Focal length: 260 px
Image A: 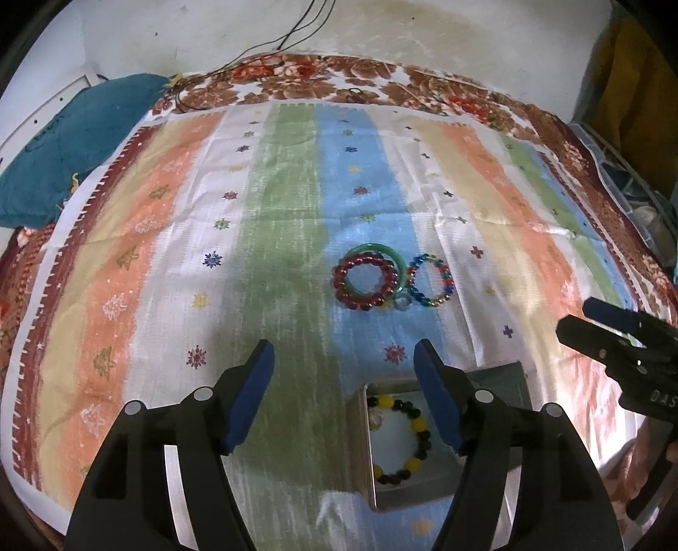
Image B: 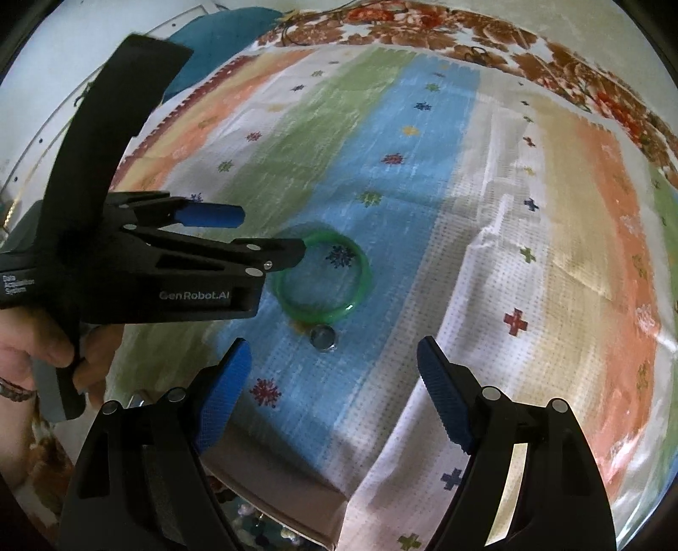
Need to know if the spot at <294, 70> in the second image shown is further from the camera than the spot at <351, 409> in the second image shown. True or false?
True.

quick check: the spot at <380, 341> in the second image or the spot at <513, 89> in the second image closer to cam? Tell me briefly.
The spot at <380, 341> in the second image is closer.

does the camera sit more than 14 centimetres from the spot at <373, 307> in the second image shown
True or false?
True.

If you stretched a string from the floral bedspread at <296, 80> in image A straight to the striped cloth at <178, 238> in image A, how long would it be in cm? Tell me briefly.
About 61.7 centimetres, straight-line.

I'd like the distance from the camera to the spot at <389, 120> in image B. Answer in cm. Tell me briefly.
Maybe 26.1 centimetres.

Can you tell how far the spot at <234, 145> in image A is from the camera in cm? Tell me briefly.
Looks like 39.6 centimetres.

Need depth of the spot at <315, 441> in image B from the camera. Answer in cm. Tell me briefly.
It's roughly 14.8 centimetres from the lens.

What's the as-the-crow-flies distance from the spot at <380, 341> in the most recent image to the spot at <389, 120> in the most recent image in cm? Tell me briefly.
About 24.6 centimetres apart.

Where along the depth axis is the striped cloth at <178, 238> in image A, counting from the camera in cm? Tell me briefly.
27.9 centimetres.

